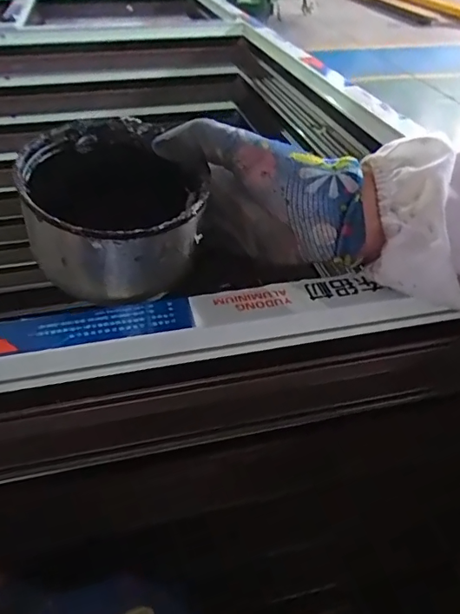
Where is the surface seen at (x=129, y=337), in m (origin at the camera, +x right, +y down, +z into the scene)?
(-0.050, 0.015, 0.251)

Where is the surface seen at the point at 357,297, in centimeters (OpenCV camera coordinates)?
(7.0, -0.5, 27.8)

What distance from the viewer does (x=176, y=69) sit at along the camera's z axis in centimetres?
99.6

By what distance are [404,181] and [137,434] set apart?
20.2 cm

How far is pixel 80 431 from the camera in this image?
0.945 feet

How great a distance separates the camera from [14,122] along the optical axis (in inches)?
12.51

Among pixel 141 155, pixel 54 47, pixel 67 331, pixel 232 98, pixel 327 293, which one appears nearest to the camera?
pixel 67 331

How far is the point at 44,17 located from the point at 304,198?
1515mm

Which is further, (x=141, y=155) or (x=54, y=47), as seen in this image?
(x=54, y=47)

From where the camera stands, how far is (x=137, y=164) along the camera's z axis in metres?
0.32

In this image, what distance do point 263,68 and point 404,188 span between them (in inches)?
28.21

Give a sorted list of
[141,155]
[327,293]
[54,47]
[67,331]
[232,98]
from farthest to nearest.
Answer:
[232,98]
[54,47]
[141,155]
[327,293]
[67,331]

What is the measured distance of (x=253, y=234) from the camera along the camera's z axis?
1.029ft

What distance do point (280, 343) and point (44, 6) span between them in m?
1.54

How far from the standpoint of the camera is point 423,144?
0.876ft

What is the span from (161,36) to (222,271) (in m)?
0.79

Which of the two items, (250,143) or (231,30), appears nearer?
(250,143)

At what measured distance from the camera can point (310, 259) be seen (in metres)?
0.30

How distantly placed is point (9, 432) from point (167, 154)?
175mm

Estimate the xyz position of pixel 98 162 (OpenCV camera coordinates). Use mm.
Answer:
(-81, -89, 313)

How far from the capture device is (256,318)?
26.3cm

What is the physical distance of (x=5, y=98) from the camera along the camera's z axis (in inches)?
11.61

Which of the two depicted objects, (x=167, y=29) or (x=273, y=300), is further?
(x=167, y=29)
